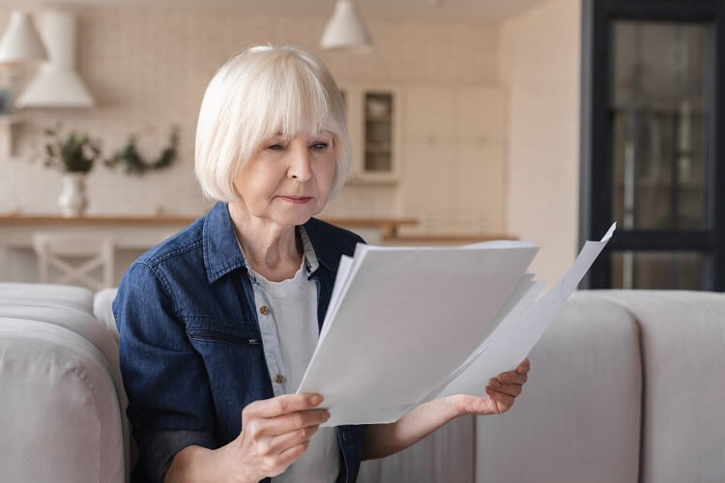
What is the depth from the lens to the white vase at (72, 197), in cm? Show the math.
Opposite edges: (72, 172), (72, 217)
Real size across the line of sight ≈ 31.3 cm
Apparent size = 217 − 172 = 45 px
Focal length ≈ 910 px
Depth = focal length × real size / apparent size = 910 × 31.3 / 45 = 633.0 cm
